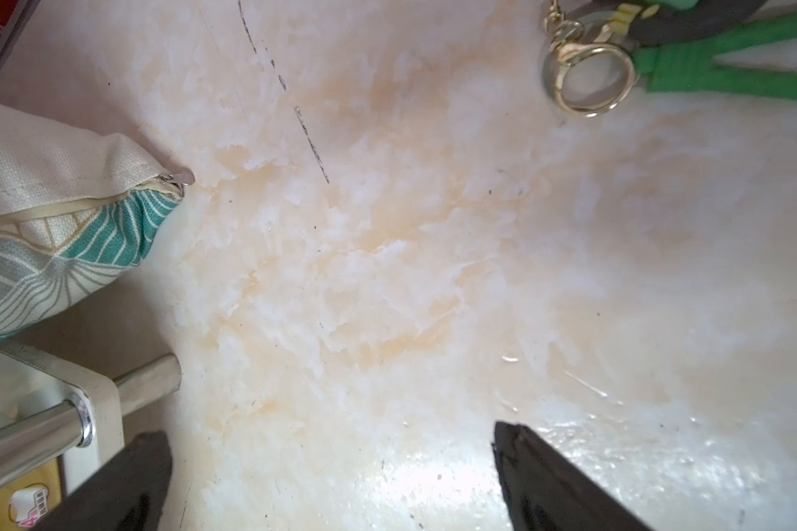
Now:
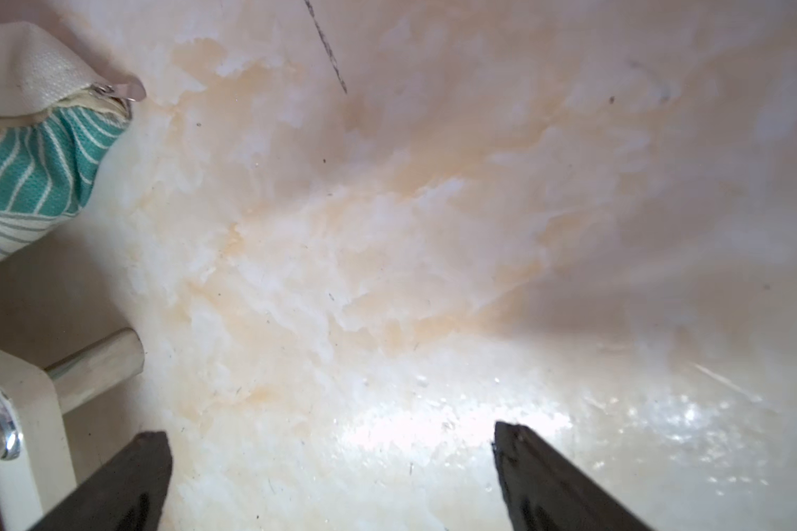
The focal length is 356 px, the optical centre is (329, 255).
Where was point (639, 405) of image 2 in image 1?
[533, 402]
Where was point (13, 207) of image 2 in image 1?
[100, 260]
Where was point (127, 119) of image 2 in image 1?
[181, 196]
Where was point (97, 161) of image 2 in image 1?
[157, 226]
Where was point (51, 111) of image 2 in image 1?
[130, 192]
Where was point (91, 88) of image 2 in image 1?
[158, 177]
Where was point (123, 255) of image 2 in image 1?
[170, 295]
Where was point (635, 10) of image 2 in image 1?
[497, 139]
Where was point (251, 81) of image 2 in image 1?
[266, 173]
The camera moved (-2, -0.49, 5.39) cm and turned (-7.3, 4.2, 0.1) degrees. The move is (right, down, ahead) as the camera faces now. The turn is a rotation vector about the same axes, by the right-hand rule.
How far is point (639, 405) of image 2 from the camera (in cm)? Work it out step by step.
Same point in image 1: (533, 402)
Lens distortion: small, but non-square pixels can throw off triangulation
Estimated depth: about 10.9 cm
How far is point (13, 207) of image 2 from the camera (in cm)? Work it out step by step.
Same point in image 1: (100, 260)
Lens distortion: small
Without the rotation = (100, 260) rotated by (7.3, -4.2, -0.1) degrees = (59, 214)
Parallax in x = 59 - 13 = 46 px
Pixels from centre = 59 - 329 = -270 px
Depth = (focal length * move right - pixels from centre * move ahead) / parallax = (356 * (-2) - (-270) * 5.39) / 46 = (-712 - (-1455.3)) / 46 = 743.3 / 46 = 16.2 cm
